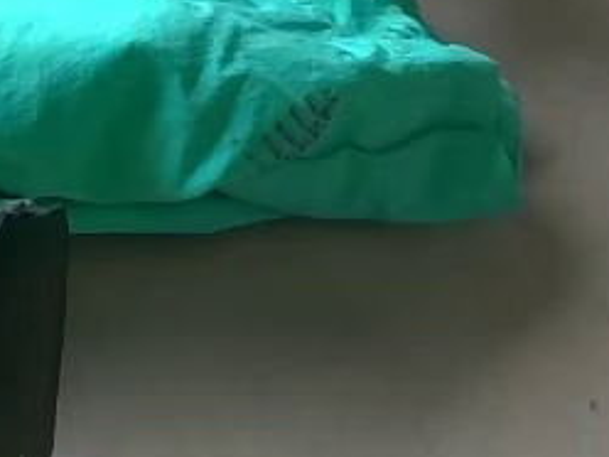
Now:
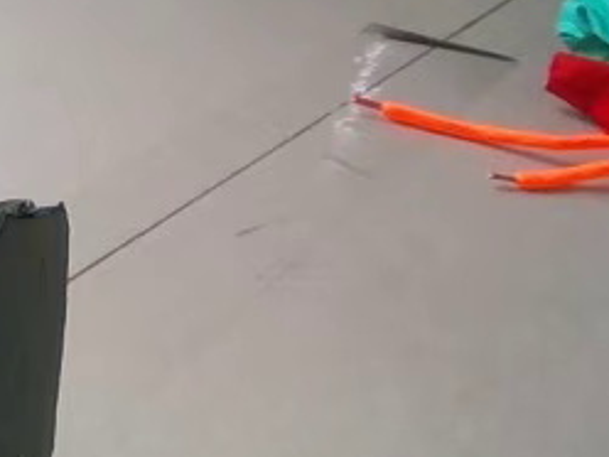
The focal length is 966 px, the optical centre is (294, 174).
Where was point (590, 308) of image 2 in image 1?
out of view
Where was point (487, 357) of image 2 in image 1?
out of view
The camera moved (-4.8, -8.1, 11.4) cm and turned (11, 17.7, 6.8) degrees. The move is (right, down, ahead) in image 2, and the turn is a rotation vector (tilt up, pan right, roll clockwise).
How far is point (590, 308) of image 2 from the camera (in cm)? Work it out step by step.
In image 1: out of view, so can't triangulate
Depth ≈ 26.8 cm
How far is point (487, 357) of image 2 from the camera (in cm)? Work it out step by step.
In image 1: out of view, so can't triangulate
Depth ≈ 23.8 cm
